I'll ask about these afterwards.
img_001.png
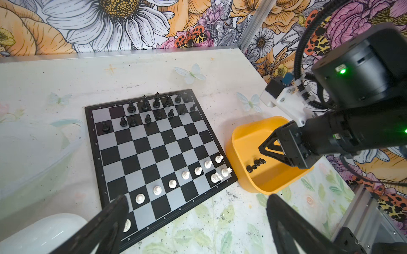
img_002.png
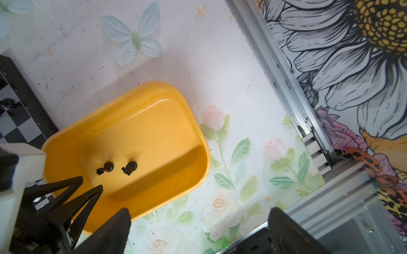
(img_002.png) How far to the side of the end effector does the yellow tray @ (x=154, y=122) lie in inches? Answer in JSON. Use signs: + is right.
{"right_in": -3.2}
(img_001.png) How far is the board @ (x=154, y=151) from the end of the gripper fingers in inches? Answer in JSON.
{"result_in": 10.1}
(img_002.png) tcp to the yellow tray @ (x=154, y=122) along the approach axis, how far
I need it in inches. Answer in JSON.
{"result_in": 7.4}
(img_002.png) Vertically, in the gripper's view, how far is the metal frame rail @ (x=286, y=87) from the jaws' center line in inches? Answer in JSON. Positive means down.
{"down_in": -1.5}
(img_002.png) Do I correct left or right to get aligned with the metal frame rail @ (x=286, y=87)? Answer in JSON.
{"result": "right"}
